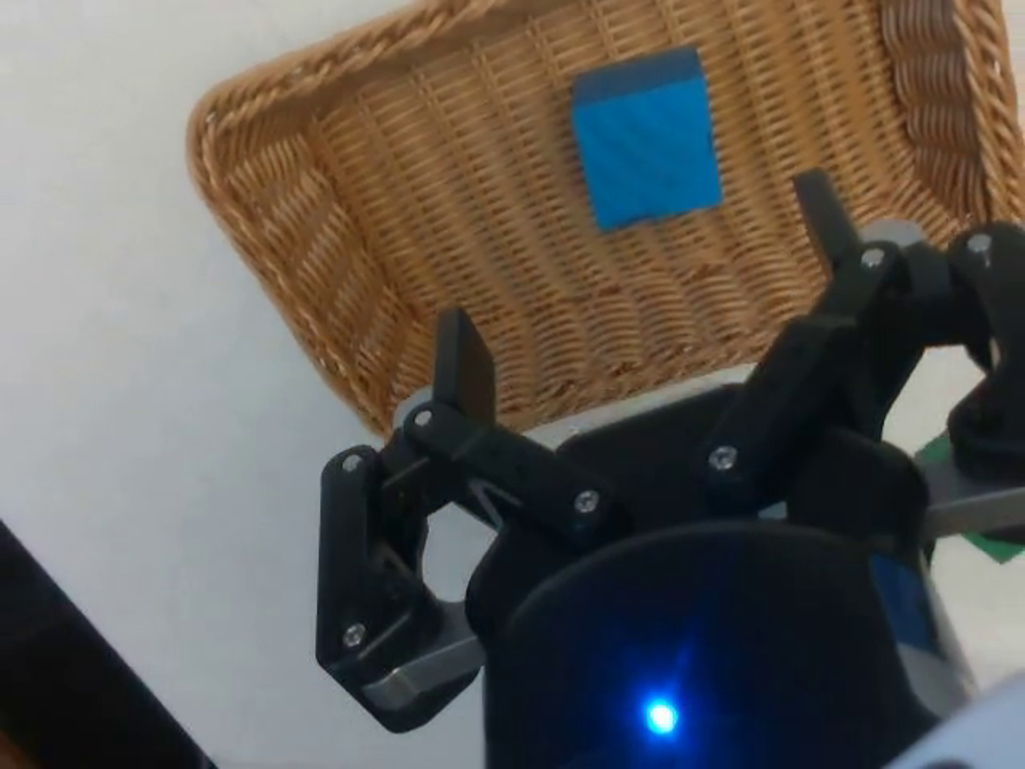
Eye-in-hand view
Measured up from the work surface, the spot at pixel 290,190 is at 3.3 centimeters.
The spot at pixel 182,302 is 0.0 centimeters above the work surface.
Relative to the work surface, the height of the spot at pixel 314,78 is 6.3 centimeters.
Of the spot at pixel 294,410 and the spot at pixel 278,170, the spot at pixel 294,410 is lower.
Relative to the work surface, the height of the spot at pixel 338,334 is 5.4 centimeters.
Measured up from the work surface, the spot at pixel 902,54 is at 1.7 centimeters.
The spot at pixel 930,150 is 1.7 centimeters above the work surface.
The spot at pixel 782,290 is 2.6 centimeters above the work surface.
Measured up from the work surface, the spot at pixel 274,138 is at 3.0 centimeters.
